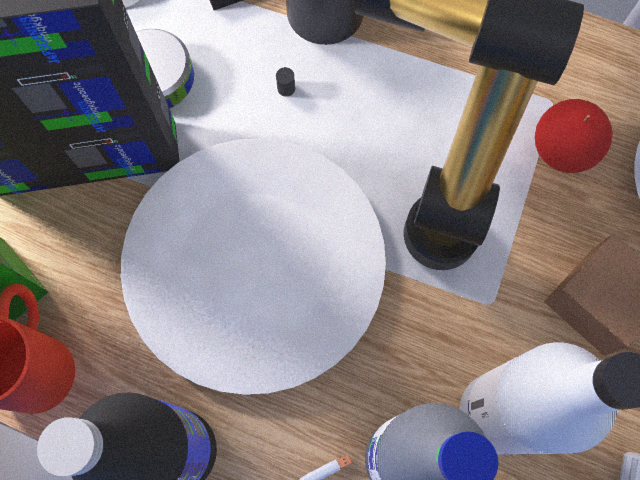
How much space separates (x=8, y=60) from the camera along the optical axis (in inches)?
20.44

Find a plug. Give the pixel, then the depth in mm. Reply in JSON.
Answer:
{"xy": [327, 469], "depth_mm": 650}

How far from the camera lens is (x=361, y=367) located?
689mm

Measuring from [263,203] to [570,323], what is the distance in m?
0.326

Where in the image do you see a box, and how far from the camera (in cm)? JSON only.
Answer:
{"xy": [602, 296], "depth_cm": 64.9}

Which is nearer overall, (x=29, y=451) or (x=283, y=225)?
(x=283, y=225)

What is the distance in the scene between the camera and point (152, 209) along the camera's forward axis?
0.719m

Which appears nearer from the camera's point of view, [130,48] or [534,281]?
[130,48]

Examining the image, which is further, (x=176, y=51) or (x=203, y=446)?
(x=176, y=51)

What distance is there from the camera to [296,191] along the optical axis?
73.4 centimetres

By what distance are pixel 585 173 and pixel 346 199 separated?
25.4cm

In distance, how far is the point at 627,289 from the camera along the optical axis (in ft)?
2.137

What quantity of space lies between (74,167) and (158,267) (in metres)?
0.128

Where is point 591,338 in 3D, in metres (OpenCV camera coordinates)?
(0.260, 0.094, 0.684)

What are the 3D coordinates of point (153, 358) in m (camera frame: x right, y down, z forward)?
(-0.161, 0.115, 0.692)

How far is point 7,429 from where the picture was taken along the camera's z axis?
153.6cm

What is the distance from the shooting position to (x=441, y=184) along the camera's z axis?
2.011 feet

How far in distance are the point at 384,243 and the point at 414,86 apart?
0.597 ft

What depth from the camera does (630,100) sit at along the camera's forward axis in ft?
2.532
